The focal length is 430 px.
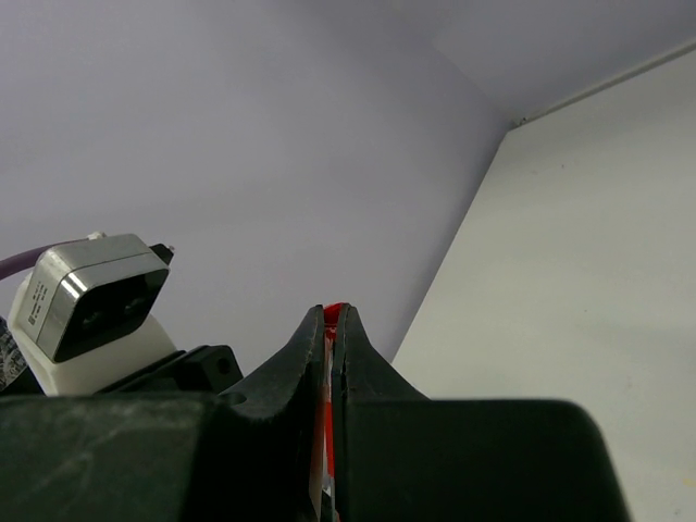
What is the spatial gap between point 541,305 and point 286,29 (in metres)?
0.536

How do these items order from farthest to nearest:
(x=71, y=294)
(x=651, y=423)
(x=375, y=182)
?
(x=375, y=182)
(x=651, y=423)
(x=71, y=294)

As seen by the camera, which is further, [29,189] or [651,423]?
[29,189]

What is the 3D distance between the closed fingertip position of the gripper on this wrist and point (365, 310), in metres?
0.536

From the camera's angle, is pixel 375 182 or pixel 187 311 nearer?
pixel 187 311

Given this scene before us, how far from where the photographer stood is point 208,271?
1.959 ft

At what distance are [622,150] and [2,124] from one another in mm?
736

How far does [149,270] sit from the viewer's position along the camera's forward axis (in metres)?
0.164

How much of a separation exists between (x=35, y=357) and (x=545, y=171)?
2.010 ft

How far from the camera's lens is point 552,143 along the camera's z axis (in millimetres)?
625

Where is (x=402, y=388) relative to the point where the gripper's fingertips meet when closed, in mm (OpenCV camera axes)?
(15, 4, -68)

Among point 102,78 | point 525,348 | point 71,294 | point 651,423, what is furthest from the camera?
point 102,78

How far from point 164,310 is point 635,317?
538 millimetres

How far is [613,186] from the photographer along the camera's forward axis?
1.564 feet

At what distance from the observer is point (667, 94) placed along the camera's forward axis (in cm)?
48.7

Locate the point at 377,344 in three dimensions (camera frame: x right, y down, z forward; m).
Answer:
(0.044, 0.127, 0.686)

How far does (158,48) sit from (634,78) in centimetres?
63.5

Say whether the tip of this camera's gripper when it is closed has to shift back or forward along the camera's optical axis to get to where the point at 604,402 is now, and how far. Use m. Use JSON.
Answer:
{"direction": "forward", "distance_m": 0.205}

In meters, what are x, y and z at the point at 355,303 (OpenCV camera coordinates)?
(0.007, 0.062, 0.674)

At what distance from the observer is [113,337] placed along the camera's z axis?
173mm

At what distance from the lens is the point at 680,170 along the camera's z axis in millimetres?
416

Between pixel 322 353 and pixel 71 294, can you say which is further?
pixel 71 294

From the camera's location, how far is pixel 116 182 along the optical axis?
557mm

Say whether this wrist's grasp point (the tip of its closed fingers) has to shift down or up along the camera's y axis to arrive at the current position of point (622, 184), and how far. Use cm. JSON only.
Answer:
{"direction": "up", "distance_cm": 10.7}

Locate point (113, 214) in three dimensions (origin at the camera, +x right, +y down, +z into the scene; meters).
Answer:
(-0.308, -0.064, 0.555)

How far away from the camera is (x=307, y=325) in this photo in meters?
0.128

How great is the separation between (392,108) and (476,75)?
18.3 centimetres
